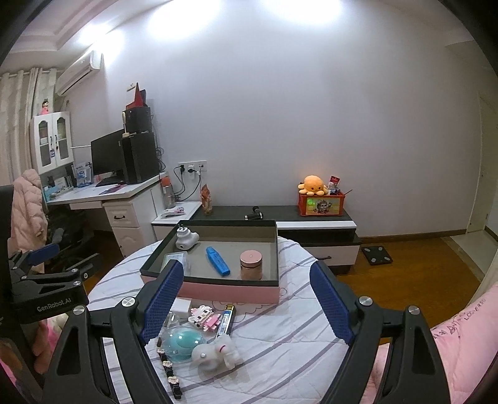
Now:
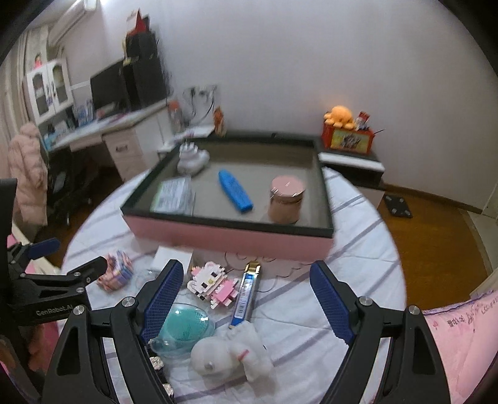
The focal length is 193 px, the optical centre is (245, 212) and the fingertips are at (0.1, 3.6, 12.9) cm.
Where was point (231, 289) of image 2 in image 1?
[216, 319]
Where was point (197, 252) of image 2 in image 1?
[194, 301]
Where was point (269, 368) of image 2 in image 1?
[238, 357]
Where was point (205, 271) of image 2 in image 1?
[199, 310]
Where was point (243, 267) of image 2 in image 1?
[223, 308]
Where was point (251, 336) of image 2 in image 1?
[227, 339]
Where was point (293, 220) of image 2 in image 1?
[257, 279]
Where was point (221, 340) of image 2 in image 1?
[210, 344]
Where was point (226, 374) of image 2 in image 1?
[213, 364]
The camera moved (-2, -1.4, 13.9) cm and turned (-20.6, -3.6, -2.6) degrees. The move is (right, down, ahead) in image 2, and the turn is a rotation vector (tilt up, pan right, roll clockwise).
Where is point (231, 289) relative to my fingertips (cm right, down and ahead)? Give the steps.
In image 1: (216, 319)
Lens distortion: too large to triangulate
Depth by eye ≈ 18.7 cm
Right of the camera ≈ -1.5 cm
Down from the camera ≈ 7.9 cm
Offset = (right, down, depth) − fingertips = (-1.5, 7.9, 18.7) − (0.1, 3.6, 12.9) = (-1.6, 4.3, 5.8) cm
Between the fingers? no
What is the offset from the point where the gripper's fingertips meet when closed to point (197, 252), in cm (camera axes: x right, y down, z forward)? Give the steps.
In image 1: (194, 301)
Lens distortion: too large to triangulate
Depth by eye ≈ 24.0 cm
Right of the camera ≈ -6.2 cm
Down from the camera ≈ 5.1 cm
Offset = (right, down, depth) − fingertips = (-6.2, 5.1, 24.0) − (0.1, 3.6, 12.9) = (-6.3, 1.5, 11.1) cm
Between the fingers? no
